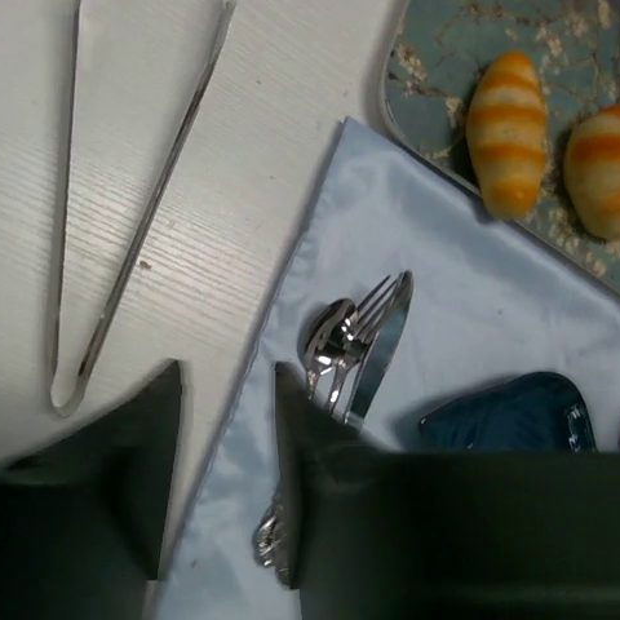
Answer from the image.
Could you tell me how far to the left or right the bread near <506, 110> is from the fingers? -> 7.3 inches to the right
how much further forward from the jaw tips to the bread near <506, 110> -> 10.0 inches
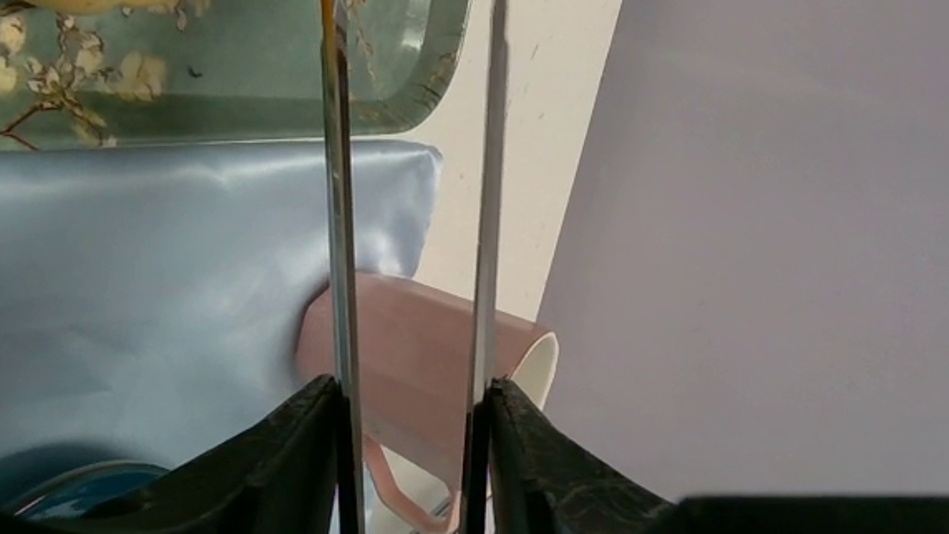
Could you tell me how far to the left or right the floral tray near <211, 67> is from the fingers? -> 2.8 inches to the left
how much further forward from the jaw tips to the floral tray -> 4.7 inches
